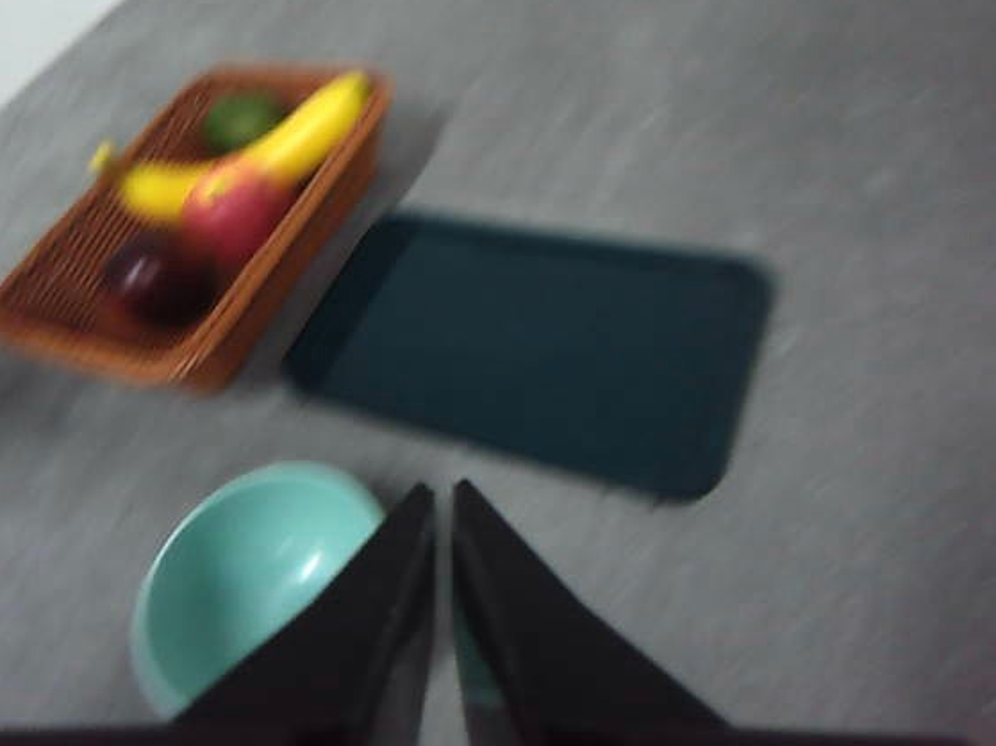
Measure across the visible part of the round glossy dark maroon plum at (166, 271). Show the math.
Actual span ≈ 5.8 cm
Edges: (137, 316), (186, 243)
Apparent span = sqrt((186 - 137)^2 + (316 - 243)^2) = 88 px
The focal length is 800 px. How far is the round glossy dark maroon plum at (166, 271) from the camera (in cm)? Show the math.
Distance = focal length * actual span / apparent span = 800 * 5.8 / 88 = 52.7 cm
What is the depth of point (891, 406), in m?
0.392
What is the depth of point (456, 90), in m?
0.658
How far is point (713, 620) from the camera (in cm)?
35.3
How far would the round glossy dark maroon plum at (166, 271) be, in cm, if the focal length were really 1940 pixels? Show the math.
Distance = focal length * actual span / apparent span = 1940 * 5.8 / 88 = 127.9 cm
